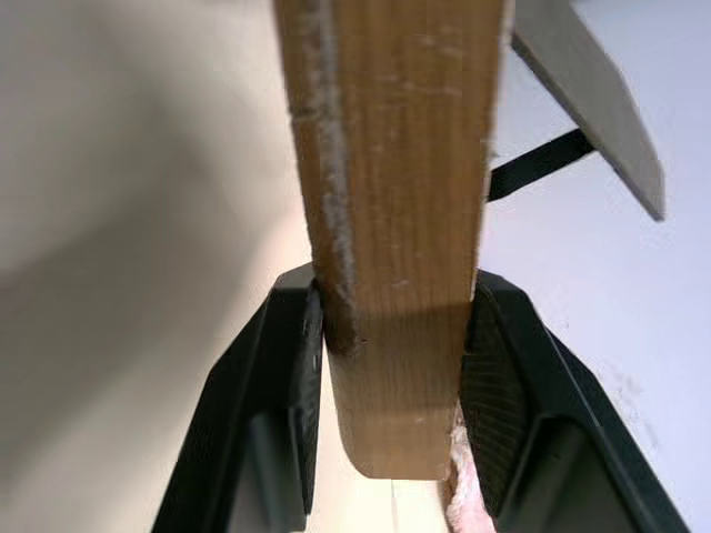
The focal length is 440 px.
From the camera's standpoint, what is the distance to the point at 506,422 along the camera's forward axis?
64 mm

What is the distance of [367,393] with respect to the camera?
9.0 cm

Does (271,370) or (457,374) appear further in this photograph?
(457,374)

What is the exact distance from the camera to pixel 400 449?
105 millimetres

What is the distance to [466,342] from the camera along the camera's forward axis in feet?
0.257

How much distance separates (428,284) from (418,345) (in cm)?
1.4

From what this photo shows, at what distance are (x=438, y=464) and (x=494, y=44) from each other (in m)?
0.098

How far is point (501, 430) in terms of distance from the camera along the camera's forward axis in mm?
66

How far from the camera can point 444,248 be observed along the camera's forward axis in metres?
0.067

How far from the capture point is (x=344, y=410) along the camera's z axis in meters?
0.100

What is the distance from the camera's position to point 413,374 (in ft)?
0.276

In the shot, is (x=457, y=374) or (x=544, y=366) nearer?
(x=544, y=366)

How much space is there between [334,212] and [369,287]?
1.4 cm

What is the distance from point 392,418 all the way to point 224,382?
0.046 m

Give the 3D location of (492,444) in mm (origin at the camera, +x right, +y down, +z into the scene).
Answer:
(23, 28, 69)

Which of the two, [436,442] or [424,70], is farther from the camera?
[436,442]

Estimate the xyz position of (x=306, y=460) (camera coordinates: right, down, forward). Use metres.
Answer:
(-0.007, 0.029, 0.066)

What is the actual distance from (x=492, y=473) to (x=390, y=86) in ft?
0.200

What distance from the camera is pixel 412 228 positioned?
0.215ft

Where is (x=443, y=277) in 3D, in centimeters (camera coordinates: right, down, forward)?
(1.5, 0.2, 7.0)

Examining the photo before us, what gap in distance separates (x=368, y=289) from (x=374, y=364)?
0.063 feet
